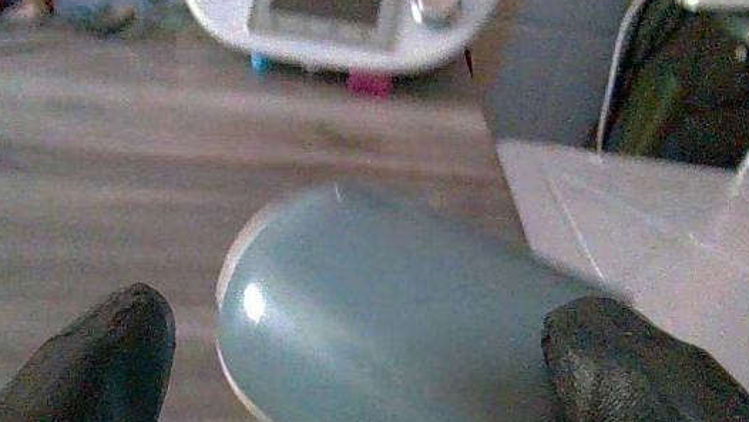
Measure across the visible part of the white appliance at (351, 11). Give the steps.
True size ≈ 24.7 cm
Opposite edges: (192, 11), (490, 11)
Apparent size = 490 − 192 = 298 px
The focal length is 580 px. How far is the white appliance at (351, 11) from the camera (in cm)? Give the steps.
Depth = focal length × true size ÷ apparent size = 580 × 24.7 ÷ 298 = 48.1 cm
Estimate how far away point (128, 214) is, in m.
0.288
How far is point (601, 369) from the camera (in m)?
0.080
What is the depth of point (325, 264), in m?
0.138
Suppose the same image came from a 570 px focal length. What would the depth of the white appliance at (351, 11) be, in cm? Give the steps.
Depth = focal length × true size ÷ apparent size = 570 × 24.7 ÷ 298 = 47.2 cm
